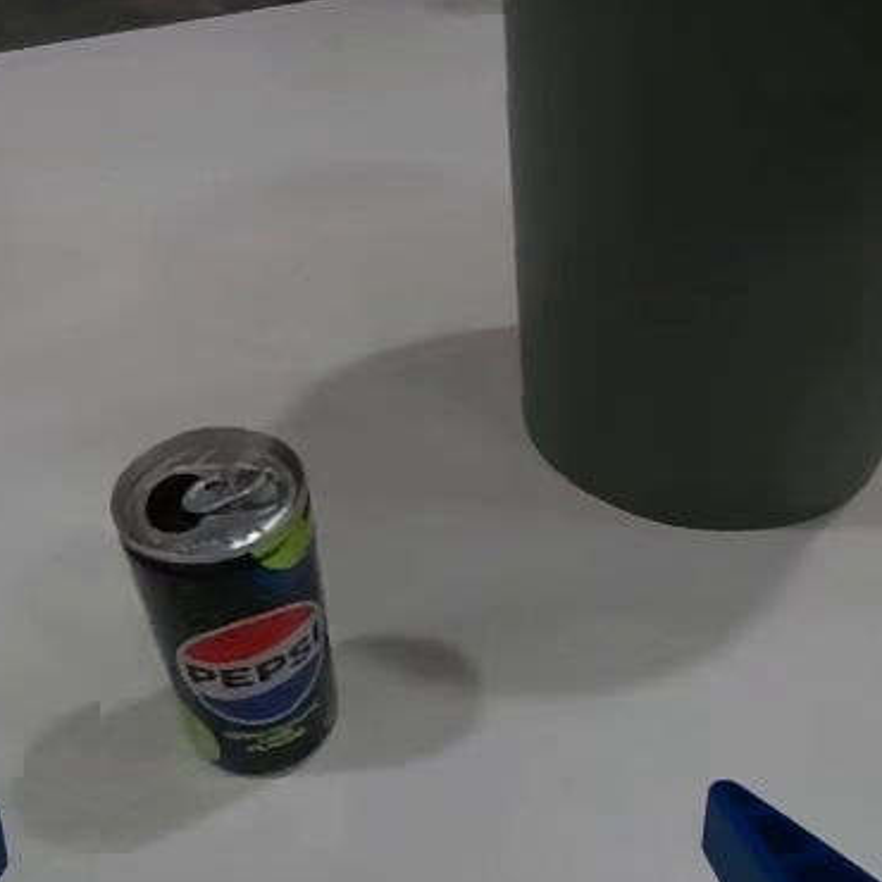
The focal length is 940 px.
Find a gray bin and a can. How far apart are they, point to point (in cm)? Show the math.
Gray bin: at (725, 127), depth ≈ 25.2 cm
Can: at (222, 551), depth ≈ 23.4 cm
Offset in the image plane ≈ 17.6 cm
Depth offset = 25.2 - 23.4 = 1.8 cm
Total distance = √(offset in the image plane² + depth offset²) = √(17.6² + 1.8²) = 17.7 cm
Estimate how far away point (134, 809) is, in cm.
30.0
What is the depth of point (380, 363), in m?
0.46
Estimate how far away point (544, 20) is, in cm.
27.0
